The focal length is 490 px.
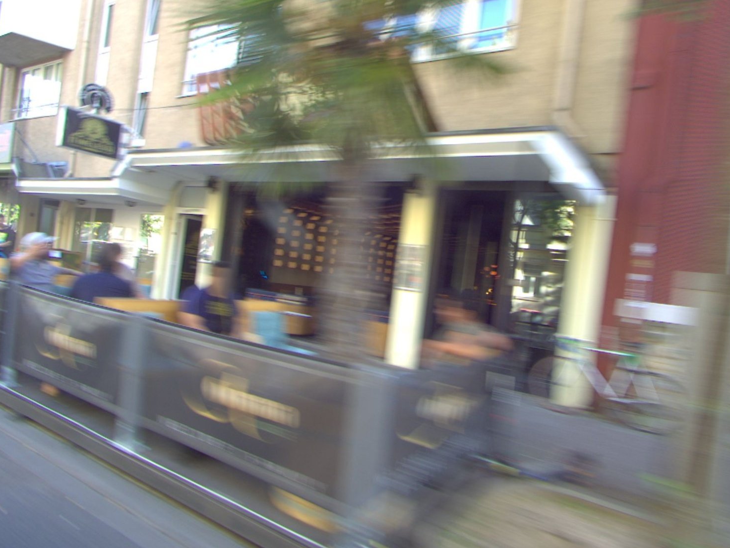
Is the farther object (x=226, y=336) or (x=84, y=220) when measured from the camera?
(x=84, y=220)

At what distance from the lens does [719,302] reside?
2.22 metres

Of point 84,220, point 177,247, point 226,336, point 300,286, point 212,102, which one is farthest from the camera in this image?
point 84,220

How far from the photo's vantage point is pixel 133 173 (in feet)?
34.8

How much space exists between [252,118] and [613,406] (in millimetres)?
5270

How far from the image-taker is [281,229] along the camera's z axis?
452 inches

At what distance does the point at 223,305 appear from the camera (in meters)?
4.38

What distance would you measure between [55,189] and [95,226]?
291 centimetres

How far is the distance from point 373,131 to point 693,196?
16.3 ft

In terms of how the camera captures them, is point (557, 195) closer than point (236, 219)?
Yes

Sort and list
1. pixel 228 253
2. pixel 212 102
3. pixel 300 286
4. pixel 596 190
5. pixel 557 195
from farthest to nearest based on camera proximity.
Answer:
pixel 300 286, pixel 228 253, pixel 557 195, pixel 596 190, pixel 212 102

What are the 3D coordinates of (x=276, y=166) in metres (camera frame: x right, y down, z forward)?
(-0.61, -0.72, 3.50)

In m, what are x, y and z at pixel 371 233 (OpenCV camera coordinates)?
(0.04, -0.24, 2.98)

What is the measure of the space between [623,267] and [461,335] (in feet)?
12.5

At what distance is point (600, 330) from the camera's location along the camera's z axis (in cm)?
607

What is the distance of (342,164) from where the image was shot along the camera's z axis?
2.99m

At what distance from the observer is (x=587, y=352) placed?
5.99 metres

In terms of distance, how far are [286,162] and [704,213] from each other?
16.2 feet

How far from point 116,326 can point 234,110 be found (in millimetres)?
1831

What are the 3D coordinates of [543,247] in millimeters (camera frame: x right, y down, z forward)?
(9635, -1367, 25900)

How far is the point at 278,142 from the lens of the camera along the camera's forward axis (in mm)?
3394

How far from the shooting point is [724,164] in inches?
92.0
